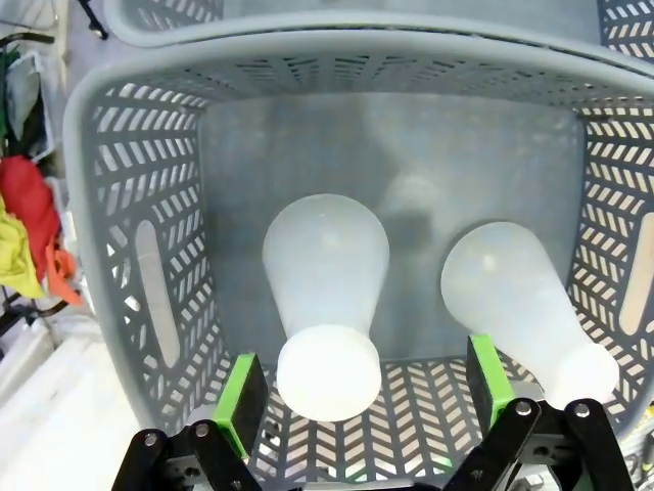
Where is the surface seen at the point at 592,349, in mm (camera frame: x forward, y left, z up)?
(134, -118, -44)

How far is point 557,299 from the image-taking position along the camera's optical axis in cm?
17.7

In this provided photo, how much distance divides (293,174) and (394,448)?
0.611 feet

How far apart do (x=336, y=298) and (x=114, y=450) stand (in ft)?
4.701

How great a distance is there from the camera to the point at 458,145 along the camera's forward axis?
23.1 centimetres

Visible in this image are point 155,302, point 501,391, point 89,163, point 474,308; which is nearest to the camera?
point 501,391

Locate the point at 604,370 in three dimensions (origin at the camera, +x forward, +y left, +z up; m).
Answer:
(0.130, -0.126, -0.054)

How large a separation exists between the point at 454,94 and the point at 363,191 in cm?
8.8

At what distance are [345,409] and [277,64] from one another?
0.435 ft

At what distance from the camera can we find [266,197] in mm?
244

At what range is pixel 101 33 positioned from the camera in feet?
2.962

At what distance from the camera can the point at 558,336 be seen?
0.508ft

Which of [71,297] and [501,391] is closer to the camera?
[501,391]

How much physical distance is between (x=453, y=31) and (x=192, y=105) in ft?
0.522

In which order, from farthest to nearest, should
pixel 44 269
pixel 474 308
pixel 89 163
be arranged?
pixel 44 269
pixel 474 308
pixel 89 163

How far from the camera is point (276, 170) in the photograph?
23.8cm

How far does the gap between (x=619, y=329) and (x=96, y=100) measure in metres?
0.325

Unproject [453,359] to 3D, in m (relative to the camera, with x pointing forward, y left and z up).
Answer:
(0.286, -0.102, -0.089)

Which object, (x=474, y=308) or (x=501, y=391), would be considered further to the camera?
(x=474, y=308)

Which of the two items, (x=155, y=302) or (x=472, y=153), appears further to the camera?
(x=472, y=153)

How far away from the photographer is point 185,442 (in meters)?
0.091

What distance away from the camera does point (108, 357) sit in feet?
4.162

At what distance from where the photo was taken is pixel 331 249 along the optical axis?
198 millimetres
